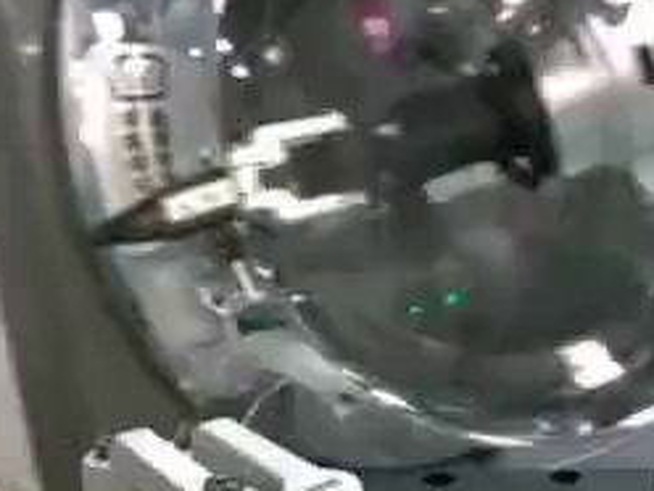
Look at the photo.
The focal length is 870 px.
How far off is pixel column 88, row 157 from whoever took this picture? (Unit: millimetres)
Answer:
Somewhere near 498 mm.
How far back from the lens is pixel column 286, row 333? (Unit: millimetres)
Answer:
Roughly 507 mm.
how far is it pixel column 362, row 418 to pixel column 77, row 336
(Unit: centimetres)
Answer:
My estimate is 17.7 cm.
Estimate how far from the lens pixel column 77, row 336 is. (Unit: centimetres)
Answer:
It's about 54.4 cm away.
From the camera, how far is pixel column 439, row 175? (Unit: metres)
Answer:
0.361 m or so.
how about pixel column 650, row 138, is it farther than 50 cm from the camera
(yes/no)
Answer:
No.
